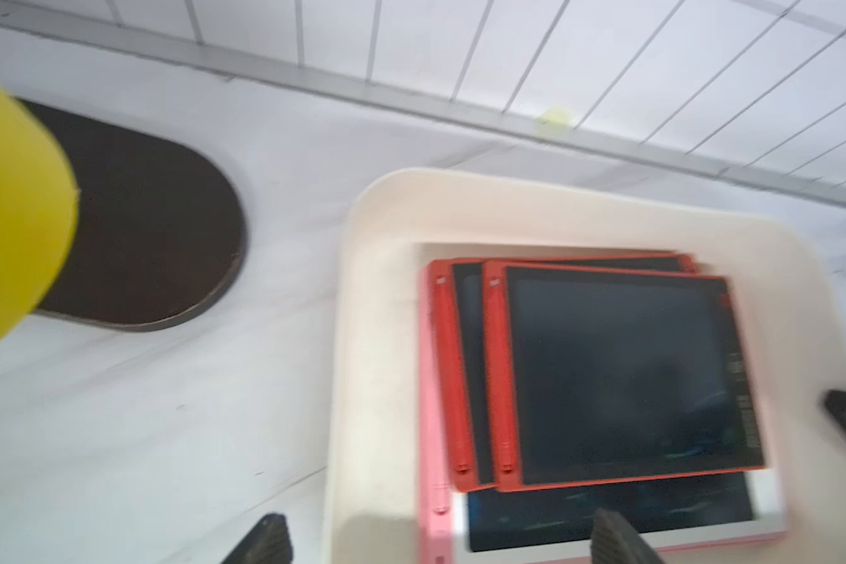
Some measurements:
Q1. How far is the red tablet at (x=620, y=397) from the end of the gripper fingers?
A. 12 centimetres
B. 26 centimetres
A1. B

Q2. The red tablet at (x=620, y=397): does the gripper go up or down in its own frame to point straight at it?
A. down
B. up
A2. A

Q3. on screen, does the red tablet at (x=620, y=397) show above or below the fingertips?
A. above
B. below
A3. A

